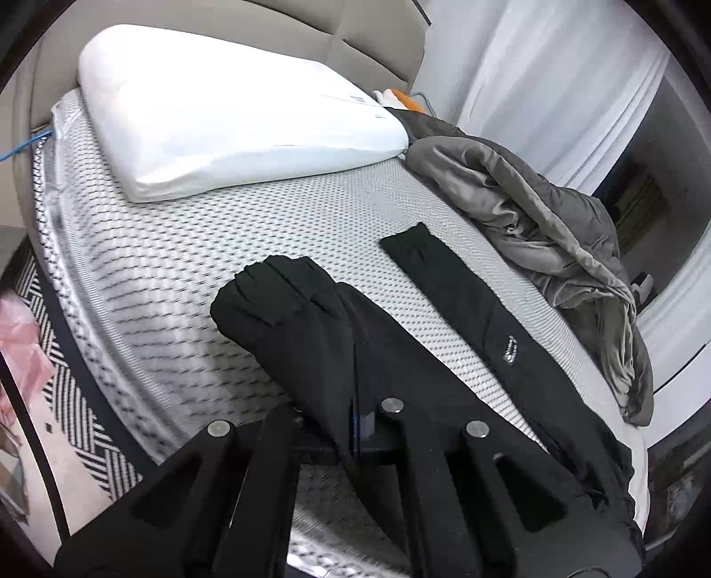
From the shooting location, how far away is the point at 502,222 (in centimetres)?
68.9

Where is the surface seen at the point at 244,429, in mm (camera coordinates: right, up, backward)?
(-33, -45, -73)

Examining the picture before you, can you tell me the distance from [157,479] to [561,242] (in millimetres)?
878

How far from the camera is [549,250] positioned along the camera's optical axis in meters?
0.638

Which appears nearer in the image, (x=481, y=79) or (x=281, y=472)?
(x=281, y=472)

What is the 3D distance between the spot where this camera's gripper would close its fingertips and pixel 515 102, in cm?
208.5

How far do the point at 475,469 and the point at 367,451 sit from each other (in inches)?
1.20

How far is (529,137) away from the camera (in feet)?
4.471

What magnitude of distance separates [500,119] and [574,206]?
4.263ft

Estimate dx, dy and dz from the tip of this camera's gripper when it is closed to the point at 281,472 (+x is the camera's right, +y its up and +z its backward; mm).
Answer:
(-16, -10, 77)

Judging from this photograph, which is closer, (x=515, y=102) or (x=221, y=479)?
(x=221, y=479)

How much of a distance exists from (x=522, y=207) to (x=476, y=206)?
0.468ft

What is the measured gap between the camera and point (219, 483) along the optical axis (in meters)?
0.049

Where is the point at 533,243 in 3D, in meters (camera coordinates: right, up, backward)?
(0.537, 0.122, -0.661)

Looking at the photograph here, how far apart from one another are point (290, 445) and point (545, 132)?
2.099 meters

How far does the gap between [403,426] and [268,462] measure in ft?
0.130

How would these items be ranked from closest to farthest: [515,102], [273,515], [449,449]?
[273,515] → [449,449] → [515,102]

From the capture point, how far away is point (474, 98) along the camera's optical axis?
57.30 inches

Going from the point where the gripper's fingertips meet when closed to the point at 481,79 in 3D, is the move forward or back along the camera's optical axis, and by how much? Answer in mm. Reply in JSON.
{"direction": "forward", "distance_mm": 1219}

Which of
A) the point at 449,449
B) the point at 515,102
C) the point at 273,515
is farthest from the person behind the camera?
the point at 515,102

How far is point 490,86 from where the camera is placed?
4.408ft

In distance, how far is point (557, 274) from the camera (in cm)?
66.2

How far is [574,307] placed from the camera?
0.665 metres

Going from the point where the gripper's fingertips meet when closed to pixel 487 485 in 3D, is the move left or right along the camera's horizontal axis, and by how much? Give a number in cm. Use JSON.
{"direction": "right", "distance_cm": 3.3}

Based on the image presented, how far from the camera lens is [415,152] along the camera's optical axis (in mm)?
722

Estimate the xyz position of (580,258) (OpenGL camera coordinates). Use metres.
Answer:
(0.665, 0.078, -0.574)
